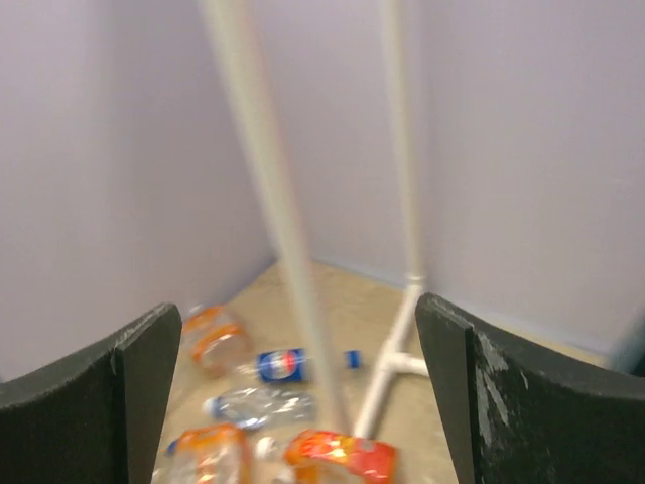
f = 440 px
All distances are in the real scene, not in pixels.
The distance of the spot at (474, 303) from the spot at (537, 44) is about 39.9 cm.
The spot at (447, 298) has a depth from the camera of 77.7 cm.
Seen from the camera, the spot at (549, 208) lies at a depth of 60.4 cm.
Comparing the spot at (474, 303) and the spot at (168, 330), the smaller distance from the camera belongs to the spot at (168, 330).
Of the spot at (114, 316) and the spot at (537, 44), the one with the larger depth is the spot at (114, 316).
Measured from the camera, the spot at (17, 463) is 6.1 cm away.
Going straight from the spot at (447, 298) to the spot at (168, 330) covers 70.2 cm.
